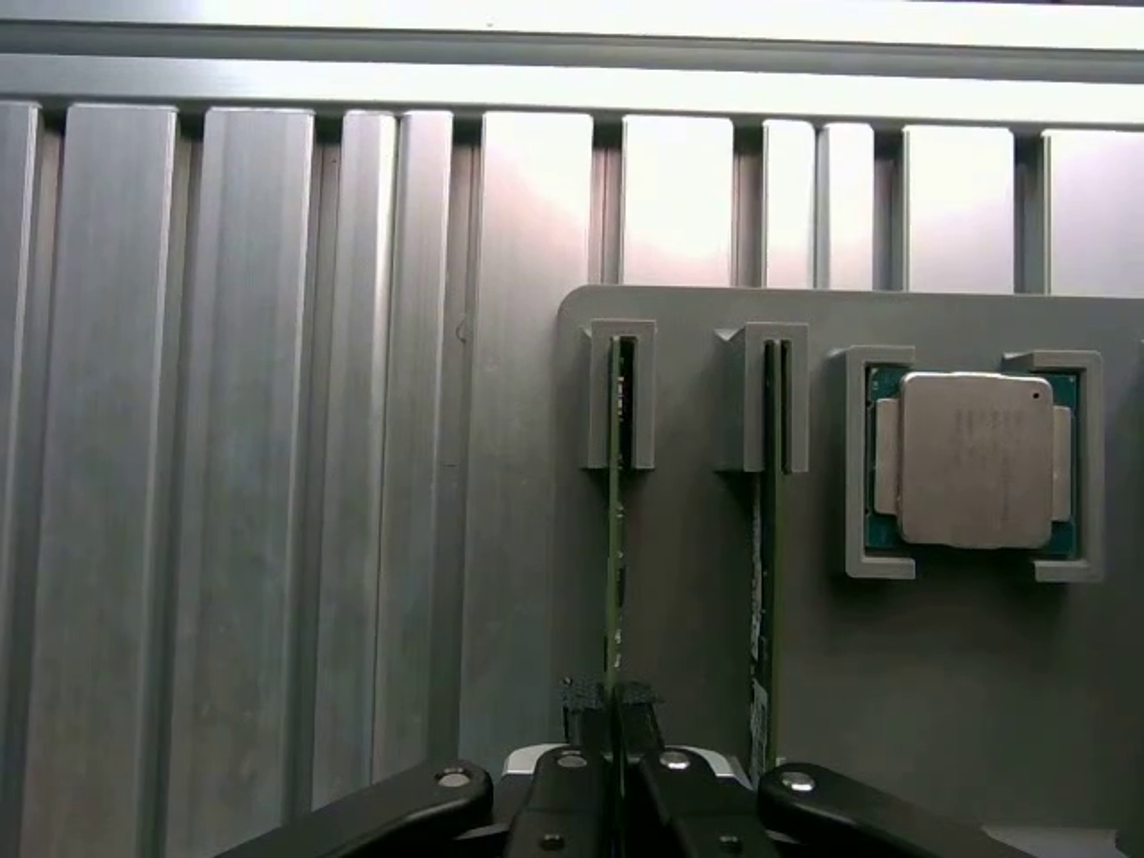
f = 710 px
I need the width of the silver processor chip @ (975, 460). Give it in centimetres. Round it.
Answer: 4
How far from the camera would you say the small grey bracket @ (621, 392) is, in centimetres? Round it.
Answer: 17
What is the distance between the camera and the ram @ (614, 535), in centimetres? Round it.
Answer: 17
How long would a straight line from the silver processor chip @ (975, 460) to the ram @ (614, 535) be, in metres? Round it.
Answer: 0.09
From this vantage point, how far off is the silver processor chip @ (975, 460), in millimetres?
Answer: 171
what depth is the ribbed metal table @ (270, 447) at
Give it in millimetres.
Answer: 192
